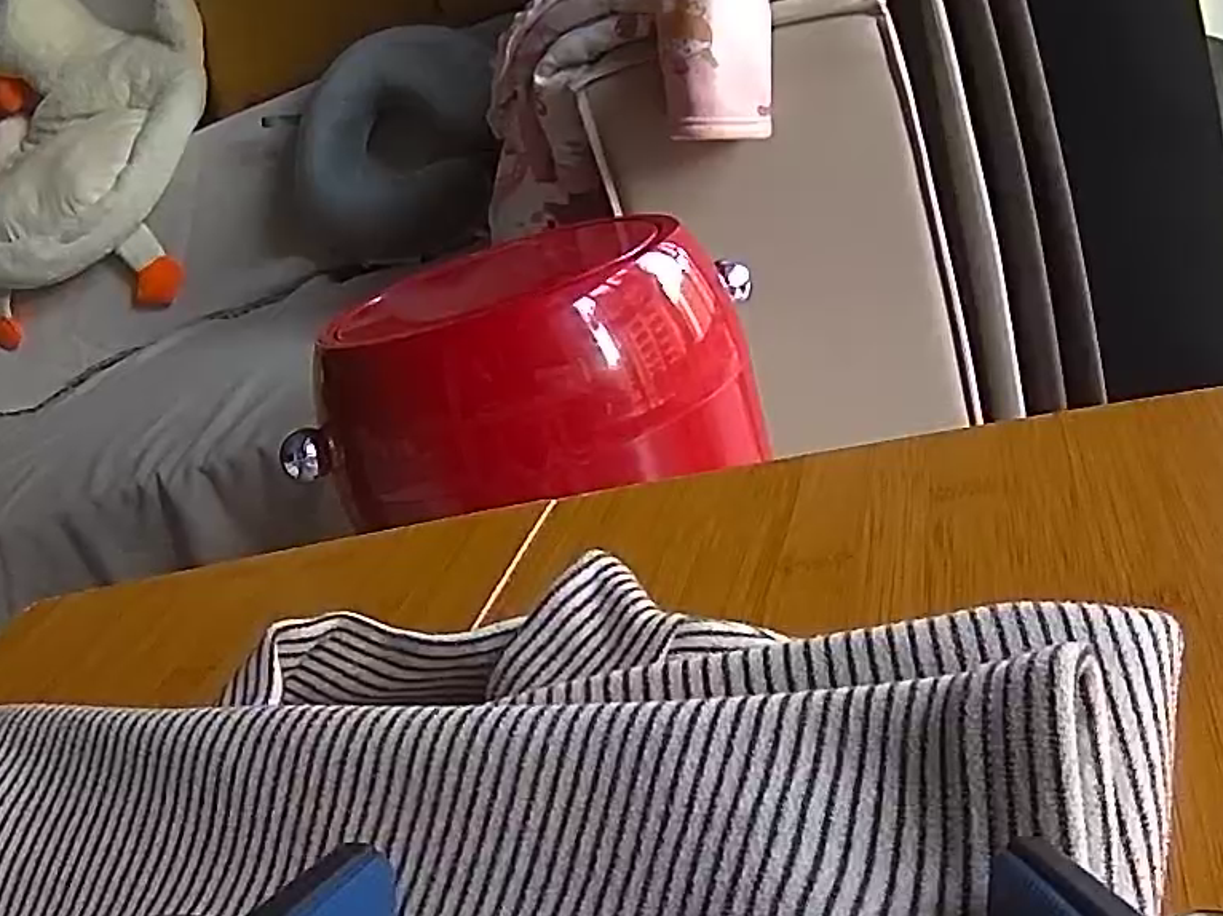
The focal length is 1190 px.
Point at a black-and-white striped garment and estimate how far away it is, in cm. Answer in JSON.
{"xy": [693, 859], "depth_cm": 18.3}
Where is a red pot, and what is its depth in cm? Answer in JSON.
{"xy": [561, 363], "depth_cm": 60.3}
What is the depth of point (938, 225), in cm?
84.5
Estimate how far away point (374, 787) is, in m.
0.199
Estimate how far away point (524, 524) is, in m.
0.397
